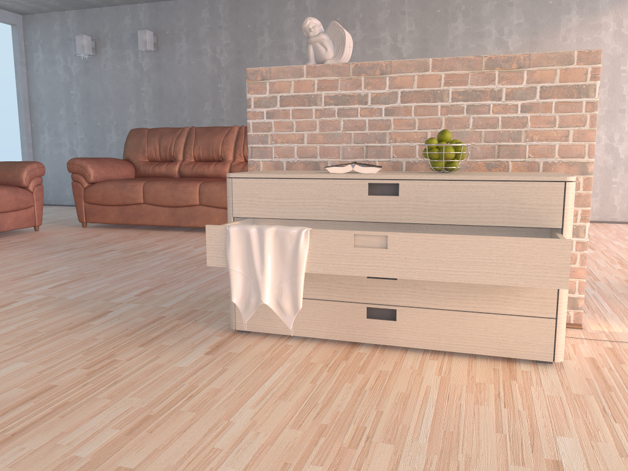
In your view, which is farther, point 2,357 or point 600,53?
point 600,53

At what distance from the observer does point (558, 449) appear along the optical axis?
49.8 inches

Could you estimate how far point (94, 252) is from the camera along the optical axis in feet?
12.5

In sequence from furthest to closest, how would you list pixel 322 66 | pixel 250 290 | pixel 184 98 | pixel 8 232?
pixel 184 98
pixel 8 232
pixel 322 66
pixel 250 290

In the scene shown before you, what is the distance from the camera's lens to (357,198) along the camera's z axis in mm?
1861

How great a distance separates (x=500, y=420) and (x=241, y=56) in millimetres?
5608

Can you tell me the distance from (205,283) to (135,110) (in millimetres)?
4554

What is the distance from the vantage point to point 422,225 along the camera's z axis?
195cm

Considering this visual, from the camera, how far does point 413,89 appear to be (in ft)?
7.20

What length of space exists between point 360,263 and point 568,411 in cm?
70

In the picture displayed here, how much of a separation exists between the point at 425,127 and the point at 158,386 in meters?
1.40

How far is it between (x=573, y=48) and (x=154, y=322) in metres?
4.84

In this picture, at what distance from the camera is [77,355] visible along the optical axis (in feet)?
6.13

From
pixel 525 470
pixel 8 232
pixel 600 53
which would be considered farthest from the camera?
pixel 8 232

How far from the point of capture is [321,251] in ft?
5.59

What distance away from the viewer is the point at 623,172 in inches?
207

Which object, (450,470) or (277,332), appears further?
(277,332)

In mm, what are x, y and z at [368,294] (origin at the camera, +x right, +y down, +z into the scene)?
(189, 206, 1897)

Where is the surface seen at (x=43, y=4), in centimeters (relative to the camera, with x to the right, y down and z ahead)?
(-325, -278, 655)

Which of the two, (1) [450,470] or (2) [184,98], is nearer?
(1) [450,470]

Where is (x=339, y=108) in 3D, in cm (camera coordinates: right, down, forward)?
(11, -54, 229)

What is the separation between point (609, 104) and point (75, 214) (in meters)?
5.78

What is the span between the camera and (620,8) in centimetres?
506
